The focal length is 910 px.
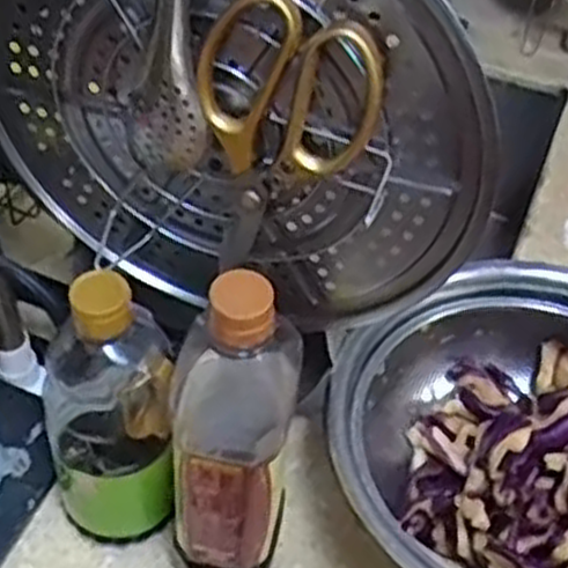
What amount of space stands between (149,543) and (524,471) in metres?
0.27

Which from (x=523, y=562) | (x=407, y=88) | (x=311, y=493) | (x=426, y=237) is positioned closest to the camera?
(x=407, y=88)

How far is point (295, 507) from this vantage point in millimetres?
669

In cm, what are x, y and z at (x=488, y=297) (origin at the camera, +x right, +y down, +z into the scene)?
(16.2, 1.1, 71.7)

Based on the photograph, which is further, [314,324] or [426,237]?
[314,324]

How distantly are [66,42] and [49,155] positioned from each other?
0.305 ft

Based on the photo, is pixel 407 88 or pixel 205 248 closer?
pixel 407 88

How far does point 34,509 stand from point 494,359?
36.7 cm

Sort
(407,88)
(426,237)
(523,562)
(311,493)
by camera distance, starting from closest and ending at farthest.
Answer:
(407,88) → (426,237) → (523,562) → (311,493)

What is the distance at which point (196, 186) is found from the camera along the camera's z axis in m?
0.54

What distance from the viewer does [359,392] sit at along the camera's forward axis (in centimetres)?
65.2

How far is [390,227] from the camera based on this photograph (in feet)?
1.66

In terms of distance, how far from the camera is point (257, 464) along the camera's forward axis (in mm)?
507

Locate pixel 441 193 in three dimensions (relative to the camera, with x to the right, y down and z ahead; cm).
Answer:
(8.5, -4.9, 48.5)

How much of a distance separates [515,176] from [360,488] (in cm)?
74.0

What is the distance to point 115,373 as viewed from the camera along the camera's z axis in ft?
1.77

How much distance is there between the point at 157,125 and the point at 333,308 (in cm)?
17.5

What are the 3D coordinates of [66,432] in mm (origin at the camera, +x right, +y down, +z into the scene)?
(-135, 91, 568)

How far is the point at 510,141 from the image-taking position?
3.900ft

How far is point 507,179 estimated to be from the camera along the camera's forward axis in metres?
1.22

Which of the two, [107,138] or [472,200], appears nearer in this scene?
[472,200]

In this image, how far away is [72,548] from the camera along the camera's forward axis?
2.135ft

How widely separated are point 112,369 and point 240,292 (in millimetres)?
124
